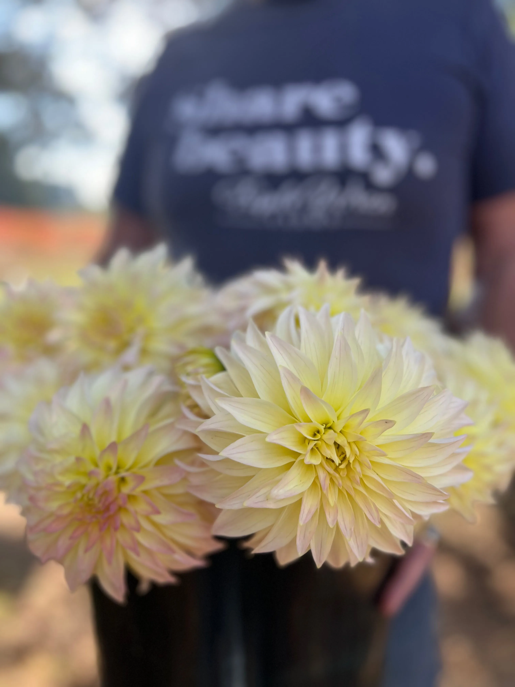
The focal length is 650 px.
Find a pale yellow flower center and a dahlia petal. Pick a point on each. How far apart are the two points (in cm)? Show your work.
Pale yellow flower center: pixel (335, 453), depth ≈ 39.3 cm
Dahlia petal: pixel (340, 374), depth ≈ 39.0 cm
Gap across the image ≈ 4.8 cm
Depth gap = 39.3 − 39.0 = 0.3 cm
Straight-line distance = √(gap across the image² + depth gap²) = √(4.8² + 0.3²) = 4.8 cm
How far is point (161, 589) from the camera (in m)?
0.495
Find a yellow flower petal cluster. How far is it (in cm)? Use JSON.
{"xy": [326, 440], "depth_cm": 39.2}
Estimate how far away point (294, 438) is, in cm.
39.0
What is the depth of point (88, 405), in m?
0.449
